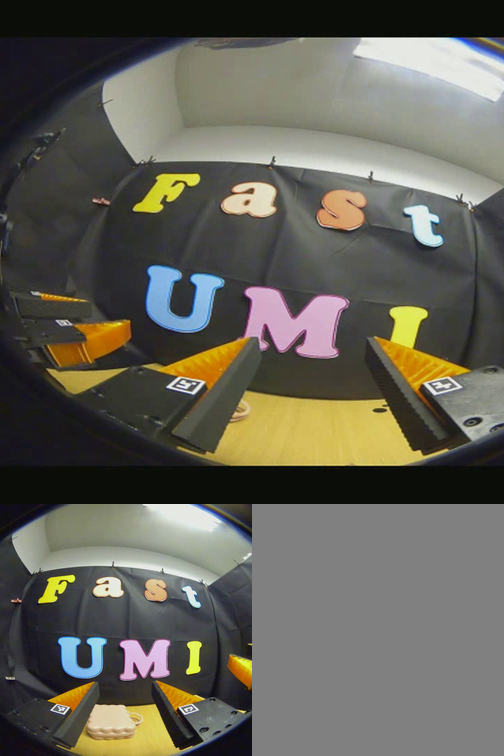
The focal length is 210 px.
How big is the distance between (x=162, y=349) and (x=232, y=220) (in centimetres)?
69.6

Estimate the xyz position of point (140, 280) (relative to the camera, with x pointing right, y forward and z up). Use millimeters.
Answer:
(-526, 840, -121)

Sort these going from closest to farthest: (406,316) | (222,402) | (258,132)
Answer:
(222,402), (406,316), (258,132)

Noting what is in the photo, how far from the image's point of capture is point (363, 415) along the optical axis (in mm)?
475

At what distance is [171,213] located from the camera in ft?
2.969

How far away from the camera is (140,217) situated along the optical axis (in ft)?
3.071

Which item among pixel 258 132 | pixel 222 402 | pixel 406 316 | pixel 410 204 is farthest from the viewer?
pixel 258 132

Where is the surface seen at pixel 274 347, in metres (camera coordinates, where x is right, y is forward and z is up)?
(0.062, 0.674, -0.381)

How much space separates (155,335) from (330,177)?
1.112 meters

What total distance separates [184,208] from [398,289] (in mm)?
973

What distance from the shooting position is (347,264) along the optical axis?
71.2cm

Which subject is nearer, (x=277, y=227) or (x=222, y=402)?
(x=222, y=402)

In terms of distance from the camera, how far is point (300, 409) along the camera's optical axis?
578mm

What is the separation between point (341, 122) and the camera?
1.531 meters

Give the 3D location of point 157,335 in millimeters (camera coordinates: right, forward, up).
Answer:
(-441, 768, -378)

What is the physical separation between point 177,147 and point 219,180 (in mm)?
1027

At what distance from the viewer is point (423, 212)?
0.710 metres

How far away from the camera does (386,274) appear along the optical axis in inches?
26.30

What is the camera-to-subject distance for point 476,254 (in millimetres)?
575

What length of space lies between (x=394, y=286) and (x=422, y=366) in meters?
0.735

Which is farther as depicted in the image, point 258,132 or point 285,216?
point 258,132

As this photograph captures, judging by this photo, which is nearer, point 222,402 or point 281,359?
point 222,402

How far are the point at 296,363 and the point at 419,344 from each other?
0.504 m
